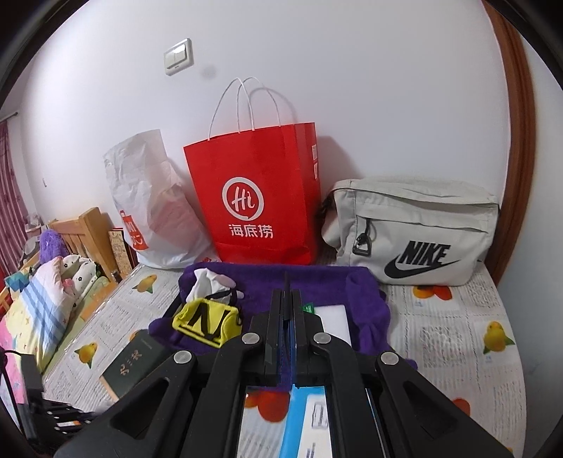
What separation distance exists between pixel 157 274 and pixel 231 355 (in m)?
0.517

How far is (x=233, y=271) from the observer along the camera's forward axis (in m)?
0.420

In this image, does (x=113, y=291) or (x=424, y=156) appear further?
(x=113, y=291)

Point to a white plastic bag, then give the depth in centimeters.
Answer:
[155, 211], 38.6 centimeters

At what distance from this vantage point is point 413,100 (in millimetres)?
308

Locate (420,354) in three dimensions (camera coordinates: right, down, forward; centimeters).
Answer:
(19.5, 16.5, 23.8)

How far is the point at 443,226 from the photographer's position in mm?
291

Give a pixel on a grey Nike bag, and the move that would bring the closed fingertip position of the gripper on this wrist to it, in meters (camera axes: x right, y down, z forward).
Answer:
(415,229), offset (0.208, -0.053, 0.176)

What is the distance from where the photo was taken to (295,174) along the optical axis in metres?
0.333

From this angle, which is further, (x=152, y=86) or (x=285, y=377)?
(x=152, y=86)

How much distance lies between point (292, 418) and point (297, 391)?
31 millimetres

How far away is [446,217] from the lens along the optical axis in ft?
0.953

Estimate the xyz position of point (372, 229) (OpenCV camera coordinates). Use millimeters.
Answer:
(143, -18, 339)

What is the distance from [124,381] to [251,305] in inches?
9.98

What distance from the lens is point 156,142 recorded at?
35.4cm

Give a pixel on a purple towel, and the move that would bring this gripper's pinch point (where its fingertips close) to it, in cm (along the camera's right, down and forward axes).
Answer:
[317, 282], offset (5.5, 4.0, 25.5)

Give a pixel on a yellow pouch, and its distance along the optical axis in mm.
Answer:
[208,319], 318 mm

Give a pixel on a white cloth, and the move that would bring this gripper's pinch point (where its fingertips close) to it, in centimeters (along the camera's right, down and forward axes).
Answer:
(208,282), offset (-14.0, 3.9, 23.6)

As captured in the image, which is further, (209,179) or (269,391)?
(209,179)

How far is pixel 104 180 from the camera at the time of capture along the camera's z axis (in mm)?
646

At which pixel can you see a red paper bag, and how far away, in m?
[257,197], 0.371 m

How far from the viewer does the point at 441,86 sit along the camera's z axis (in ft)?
0.878
